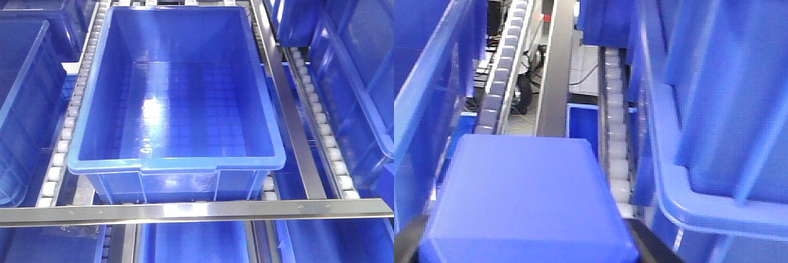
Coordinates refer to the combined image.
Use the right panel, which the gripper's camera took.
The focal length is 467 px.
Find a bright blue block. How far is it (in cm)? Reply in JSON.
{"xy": [527, 227], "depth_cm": 10.0}
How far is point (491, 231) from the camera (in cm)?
9.7
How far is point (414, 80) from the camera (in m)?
0.383
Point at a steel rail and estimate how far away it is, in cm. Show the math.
Location: (558, 46)
Edges: (548, 40), (573, 44)
Apparent span = sqrt((573 - 548)**2 + (44 - 40)**2) = 25 px
Real span ~ 4.2 cm
Distance = focal length * real span / apparent span = 467 * 4.2 / 25 = 78.5 cm
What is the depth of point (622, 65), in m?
0.768
